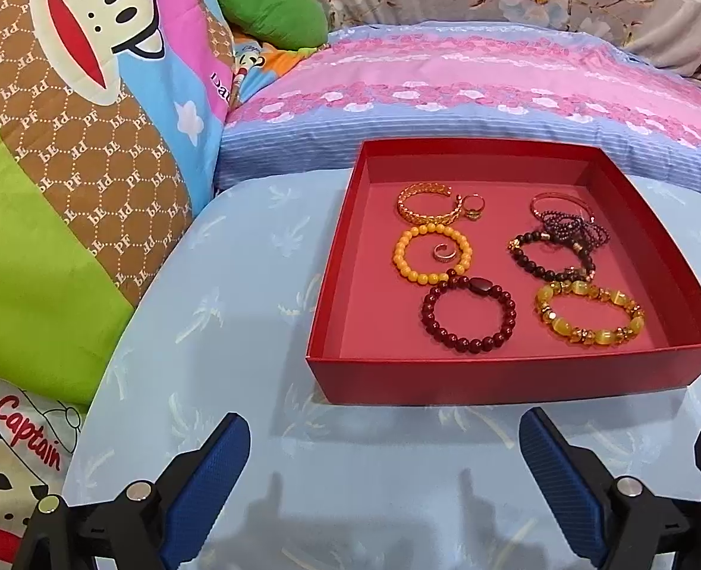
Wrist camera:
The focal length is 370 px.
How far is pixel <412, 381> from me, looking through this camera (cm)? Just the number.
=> 17.1
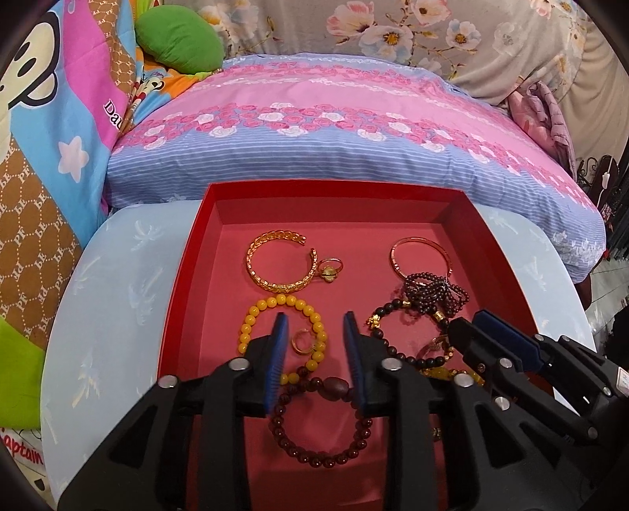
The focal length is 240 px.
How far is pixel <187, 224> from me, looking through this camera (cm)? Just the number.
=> 22.1
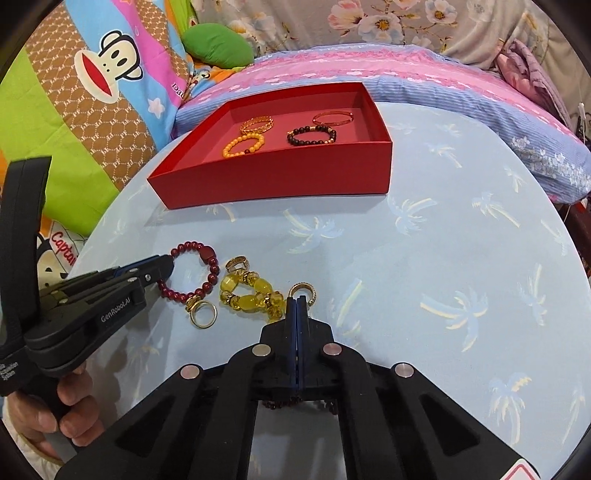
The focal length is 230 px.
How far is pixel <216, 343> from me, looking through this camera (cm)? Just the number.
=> 13.6
